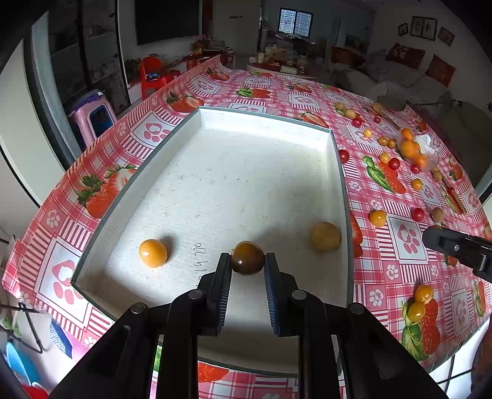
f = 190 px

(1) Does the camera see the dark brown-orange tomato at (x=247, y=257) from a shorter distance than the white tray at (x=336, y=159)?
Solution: yes
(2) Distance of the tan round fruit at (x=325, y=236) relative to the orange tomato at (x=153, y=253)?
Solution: ~140 mm
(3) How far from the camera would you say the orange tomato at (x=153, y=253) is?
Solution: ~130 mm
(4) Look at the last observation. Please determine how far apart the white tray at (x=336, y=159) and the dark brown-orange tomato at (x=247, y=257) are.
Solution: ~164 mm
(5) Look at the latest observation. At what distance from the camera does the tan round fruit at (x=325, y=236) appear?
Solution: ~150 mm
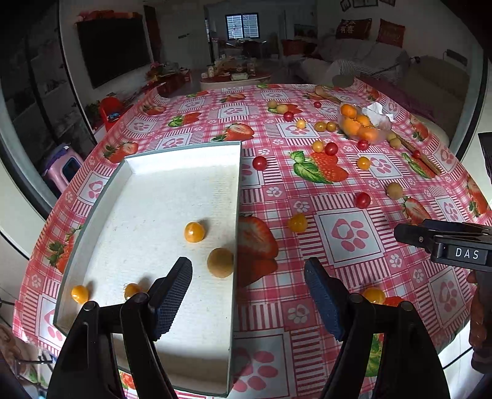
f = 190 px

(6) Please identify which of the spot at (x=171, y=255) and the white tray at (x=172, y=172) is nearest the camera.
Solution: the spot at (x=171, y=255)
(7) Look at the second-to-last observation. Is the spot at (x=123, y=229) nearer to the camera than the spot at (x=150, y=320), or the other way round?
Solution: the spot at (x=150, y=320)
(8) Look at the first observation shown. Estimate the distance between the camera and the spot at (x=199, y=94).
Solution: ~365 mm
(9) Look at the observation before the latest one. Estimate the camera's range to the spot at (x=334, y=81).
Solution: ~2439 mm
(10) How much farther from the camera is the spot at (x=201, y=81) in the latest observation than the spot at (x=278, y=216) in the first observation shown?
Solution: 1394 mm
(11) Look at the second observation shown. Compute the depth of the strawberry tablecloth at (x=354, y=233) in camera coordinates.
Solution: ~191 mm
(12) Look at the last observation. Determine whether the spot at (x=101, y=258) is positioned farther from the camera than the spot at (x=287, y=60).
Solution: no
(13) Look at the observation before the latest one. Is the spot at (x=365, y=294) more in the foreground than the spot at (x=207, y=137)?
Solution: yes
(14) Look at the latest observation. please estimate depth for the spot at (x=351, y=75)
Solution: ~1014 mm
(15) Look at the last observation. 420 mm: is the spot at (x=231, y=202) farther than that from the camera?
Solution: no
